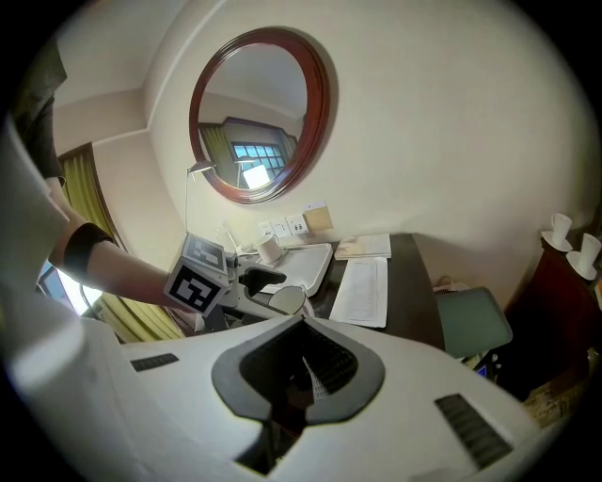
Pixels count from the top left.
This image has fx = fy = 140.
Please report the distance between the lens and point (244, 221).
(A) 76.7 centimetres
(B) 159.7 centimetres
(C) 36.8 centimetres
(A)
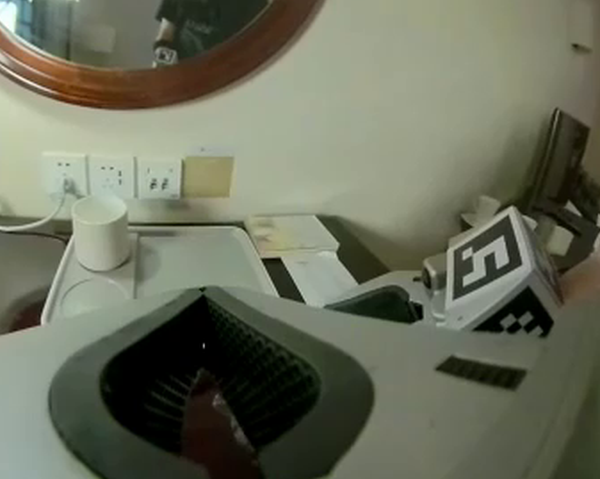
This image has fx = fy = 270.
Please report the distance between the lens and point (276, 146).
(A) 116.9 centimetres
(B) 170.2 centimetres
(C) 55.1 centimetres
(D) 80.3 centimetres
(C)
